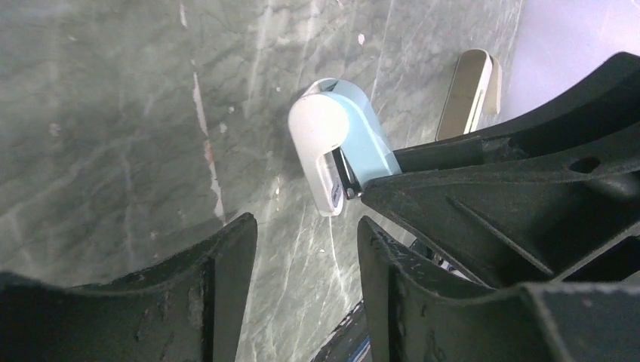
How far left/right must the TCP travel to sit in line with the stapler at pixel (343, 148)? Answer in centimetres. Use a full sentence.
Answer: To line the gripper up with the stapler at pixel (343, 148), it needs to move 1.6 cm right.
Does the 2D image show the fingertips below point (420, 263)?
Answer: No.
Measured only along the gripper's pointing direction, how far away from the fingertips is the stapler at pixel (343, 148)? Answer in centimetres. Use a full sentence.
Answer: The axial distance from the jaws to the stapler at pixel (343, 148) is 1.9 cm.
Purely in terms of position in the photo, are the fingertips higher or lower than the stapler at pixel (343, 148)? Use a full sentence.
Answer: In the photo, the fingertips appear lower than the stapler at pixel (343, 148).
